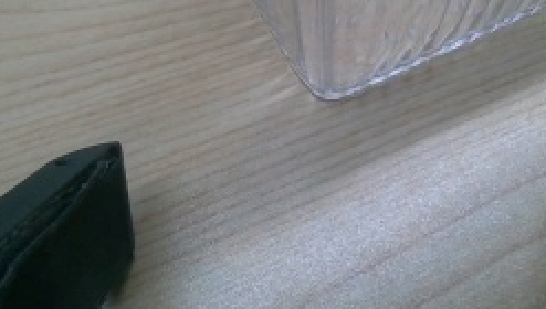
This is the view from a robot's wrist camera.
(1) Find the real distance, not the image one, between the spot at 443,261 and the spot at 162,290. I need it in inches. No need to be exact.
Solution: The distance is about 2 in.
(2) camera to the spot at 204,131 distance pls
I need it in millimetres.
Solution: Around 113 mm.
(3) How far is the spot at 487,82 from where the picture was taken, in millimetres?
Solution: I'd say 112 mm.
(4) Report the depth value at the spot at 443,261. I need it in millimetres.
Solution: Somewhere near 96 mm.
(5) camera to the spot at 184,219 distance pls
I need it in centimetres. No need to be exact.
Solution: 11 cm.
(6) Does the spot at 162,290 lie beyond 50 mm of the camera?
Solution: yes
